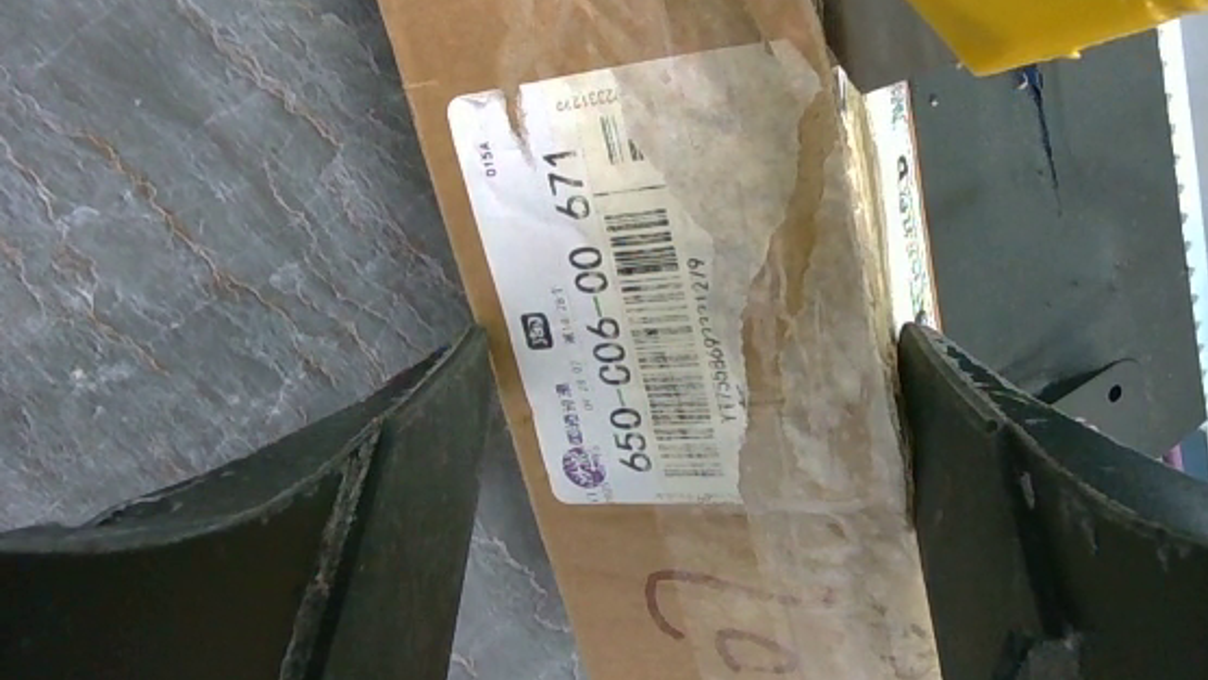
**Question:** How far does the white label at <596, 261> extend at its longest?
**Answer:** 7.3 centimeters.

